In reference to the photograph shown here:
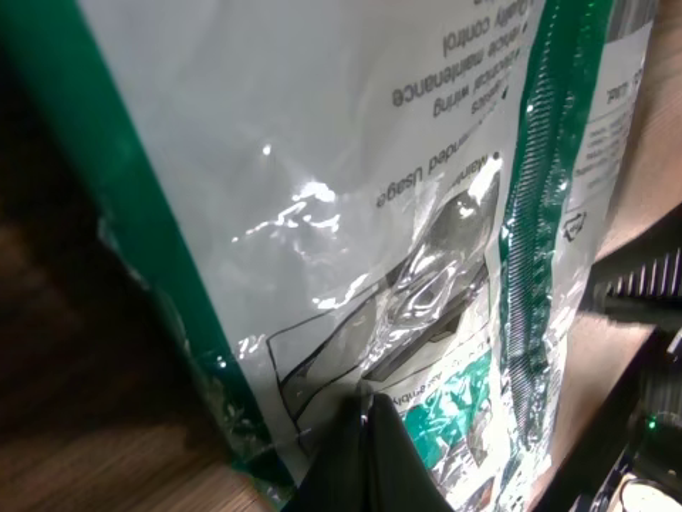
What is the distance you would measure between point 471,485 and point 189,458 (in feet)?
0.320

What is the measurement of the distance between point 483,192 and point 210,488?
7.9 centimetres

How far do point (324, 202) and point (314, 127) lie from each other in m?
0.011

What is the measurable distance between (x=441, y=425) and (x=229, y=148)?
0.089 m

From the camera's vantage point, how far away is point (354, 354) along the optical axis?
0.264 feet

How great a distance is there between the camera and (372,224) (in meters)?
0.075

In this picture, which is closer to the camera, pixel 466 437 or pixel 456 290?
pixel 456 290

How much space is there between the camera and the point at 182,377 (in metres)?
0.067

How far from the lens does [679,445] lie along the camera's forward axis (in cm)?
37.2

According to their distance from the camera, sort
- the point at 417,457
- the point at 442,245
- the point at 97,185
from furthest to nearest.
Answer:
the point at 442,245 → the point at 417,457 → the point at 97,185

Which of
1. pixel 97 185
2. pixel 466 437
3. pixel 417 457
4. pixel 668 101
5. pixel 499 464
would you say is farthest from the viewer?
pixel 668 101

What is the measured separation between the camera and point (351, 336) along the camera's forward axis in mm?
78

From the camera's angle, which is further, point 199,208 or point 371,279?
point 371,279

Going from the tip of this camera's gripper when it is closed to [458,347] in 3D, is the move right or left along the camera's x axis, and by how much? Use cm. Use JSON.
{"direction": "right", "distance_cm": 2.3}

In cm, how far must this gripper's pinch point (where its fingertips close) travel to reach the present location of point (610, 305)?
13.6

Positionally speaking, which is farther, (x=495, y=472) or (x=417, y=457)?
(x=495, y=472)

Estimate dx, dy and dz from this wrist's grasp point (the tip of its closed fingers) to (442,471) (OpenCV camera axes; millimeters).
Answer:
(22, 24, 26)

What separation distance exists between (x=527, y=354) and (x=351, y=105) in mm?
105

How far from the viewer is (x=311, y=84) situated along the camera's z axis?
58 millimetres

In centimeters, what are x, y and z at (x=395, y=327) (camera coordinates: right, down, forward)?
(1.1, 1.4, 8.8)

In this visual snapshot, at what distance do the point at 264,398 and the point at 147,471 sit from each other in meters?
0.021

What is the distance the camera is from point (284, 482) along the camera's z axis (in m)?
0.082

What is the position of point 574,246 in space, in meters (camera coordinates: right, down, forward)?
(0.072, -0.003, 0.137)

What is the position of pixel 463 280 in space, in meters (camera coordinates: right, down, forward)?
(0.027, 0.005, 0.101)

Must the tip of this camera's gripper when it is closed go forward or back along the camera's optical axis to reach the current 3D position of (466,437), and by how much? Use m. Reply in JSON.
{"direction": "forward", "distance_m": 0.028}

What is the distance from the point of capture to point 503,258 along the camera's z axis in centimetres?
11.5

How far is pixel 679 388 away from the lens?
0.129 meters
